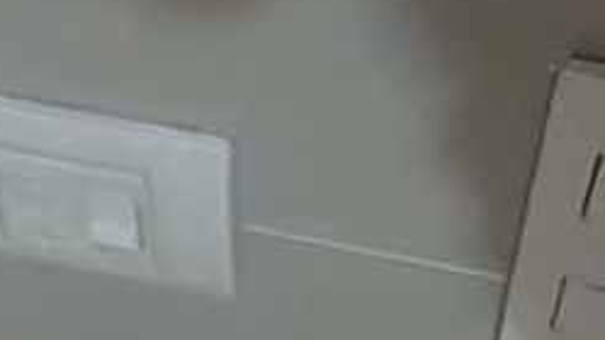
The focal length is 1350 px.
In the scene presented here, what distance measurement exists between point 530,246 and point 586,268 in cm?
1.5

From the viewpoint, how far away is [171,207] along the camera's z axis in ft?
1.218

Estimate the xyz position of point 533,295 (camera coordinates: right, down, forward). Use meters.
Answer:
(0.060, 0.033, 0.354)

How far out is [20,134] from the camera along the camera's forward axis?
0.366m

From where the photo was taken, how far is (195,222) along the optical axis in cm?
37.5

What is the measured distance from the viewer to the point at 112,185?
36.9cm

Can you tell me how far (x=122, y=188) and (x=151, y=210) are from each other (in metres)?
0.011

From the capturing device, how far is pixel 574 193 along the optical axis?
322 mm

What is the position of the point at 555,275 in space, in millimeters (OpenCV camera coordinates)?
(64, 27, 346)

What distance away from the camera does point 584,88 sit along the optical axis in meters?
0.303

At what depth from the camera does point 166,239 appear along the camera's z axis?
383mm

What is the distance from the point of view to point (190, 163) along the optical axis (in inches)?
14.11

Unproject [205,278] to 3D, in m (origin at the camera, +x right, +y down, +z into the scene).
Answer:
(-0.028, 0.032, 0.394)

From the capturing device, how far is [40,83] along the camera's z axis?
1.179 feet
